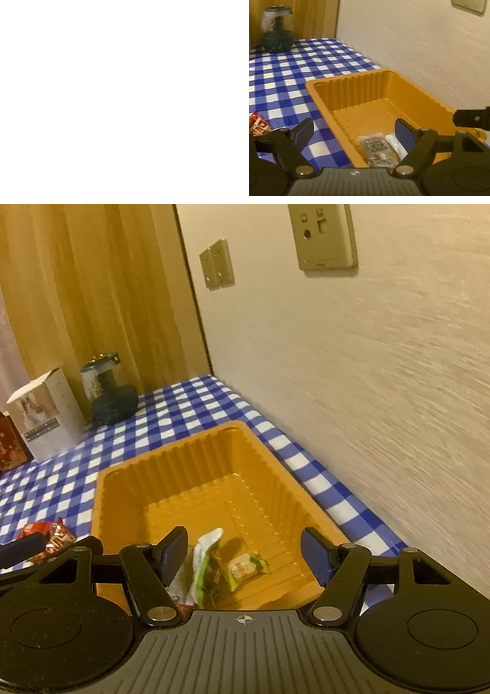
Operator: how far is it the grey-printed snack packet seen at <377, 148> to the spot at <283, 36>
(in millimeters)
Robot: ~499 mm
Operator: Guess how far the blue-checked bench seen at <267, 76> is from the lens. (in millimeters)
Robot: Around 409 mm.
Operator: In this picture, how far from the camera is the grey-printed snack packet seen at <377, 148> (millimeters)?
Robot: 254 mm, roughly.
